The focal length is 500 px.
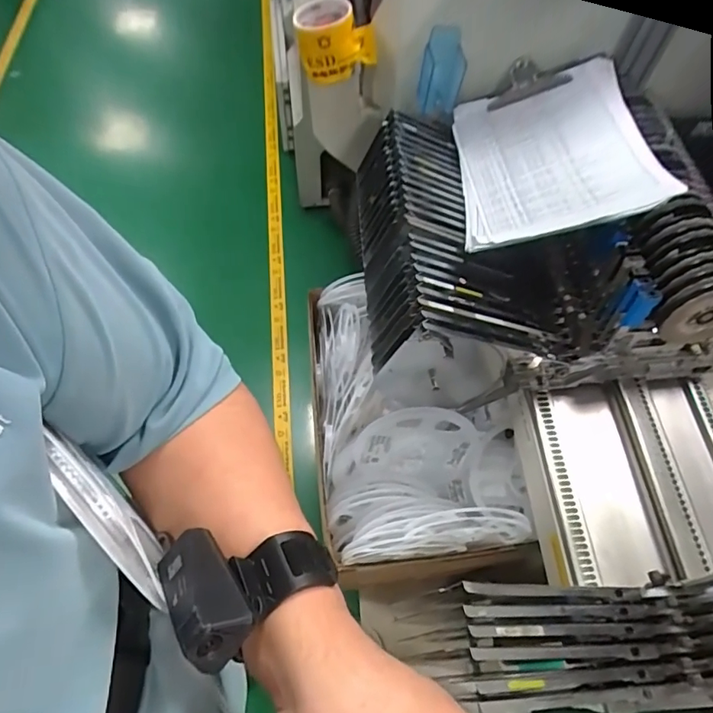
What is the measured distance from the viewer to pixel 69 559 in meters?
0.21

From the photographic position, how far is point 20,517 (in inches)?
7.48

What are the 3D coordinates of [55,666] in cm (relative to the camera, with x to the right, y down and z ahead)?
(-12.7, 13.1, 21.1)

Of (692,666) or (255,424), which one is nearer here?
(255,424)

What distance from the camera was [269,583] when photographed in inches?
10.42

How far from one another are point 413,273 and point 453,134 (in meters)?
0.30

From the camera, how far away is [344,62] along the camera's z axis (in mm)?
698

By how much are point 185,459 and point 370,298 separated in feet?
1.40

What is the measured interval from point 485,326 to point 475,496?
285 mm

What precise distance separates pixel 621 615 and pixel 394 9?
76.6 centimetres

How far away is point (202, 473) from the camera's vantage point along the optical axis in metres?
0.31

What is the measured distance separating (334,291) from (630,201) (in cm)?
50.1

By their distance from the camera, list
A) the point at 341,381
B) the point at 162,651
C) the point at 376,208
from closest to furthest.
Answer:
the point at 162,651
the point at 376,208
the point at 341,381

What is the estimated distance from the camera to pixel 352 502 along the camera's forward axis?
2.410 ft

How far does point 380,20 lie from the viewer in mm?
692

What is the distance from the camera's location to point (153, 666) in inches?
11.29

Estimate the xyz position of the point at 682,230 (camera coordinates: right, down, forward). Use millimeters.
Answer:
(388, -149, 594)

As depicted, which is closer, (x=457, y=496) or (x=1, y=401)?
(x=1, y=401)

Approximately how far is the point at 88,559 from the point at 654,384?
719 millimetres

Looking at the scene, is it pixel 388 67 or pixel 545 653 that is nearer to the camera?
pixel 545 653

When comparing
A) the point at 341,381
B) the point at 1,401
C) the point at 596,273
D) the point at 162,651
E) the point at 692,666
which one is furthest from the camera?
the point at 341,381

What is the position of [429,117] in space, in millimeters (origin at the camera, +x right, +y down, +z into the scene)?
(111, -364, 758)

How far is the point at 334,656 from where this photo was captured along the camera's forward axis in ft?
0.77
